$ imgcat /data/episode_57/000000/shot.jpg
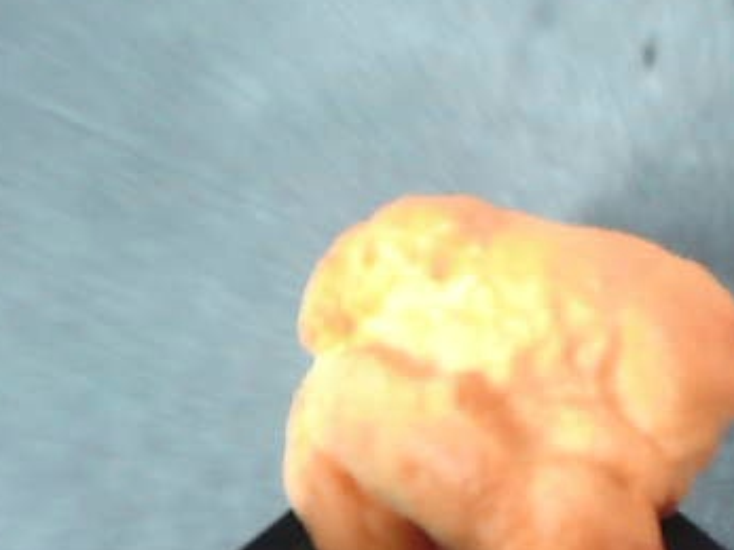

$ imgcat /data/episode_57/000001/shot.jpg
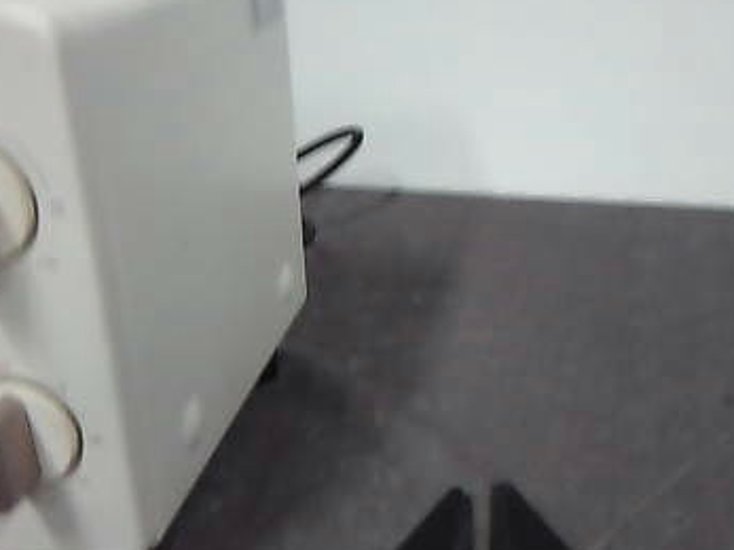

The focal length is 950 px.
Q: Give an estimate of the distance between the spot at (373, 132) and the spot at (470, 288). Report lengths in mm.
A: 200 mm
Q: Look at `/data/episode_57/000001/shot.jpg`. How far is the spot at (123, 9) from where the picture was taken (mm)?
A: 289 mm
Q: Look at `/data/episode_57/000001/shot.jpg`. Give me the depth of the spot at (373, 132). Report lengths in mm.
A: 734 mm
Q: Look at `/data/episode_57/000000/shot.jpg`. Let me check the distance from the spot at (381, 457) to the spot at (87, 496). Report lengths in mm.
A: 134 mm
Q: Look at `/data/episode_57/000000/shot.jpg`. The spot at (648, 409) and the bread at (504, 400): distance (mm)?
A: 14 mm
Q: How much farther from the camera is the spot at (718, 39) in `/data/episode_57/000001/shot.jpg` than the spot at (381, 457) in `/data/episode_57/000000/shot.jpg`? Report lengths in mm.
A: 562 mm
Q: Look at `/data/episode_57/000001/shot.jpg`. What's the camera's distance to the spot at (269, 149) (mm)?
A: 431 mm
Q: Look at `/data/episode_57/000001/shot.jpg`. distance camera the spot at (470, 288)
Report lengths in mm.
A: 583 mm
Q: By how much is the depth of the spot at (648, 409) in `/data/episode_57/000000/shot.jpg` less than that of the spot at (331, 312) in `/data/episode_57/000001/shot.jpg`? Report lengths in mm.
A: 468 mm
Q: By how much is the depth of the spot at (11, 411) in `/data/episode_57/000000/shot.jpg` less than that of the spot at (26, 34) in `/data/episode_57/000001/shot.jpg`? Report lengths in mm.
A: 39 mm
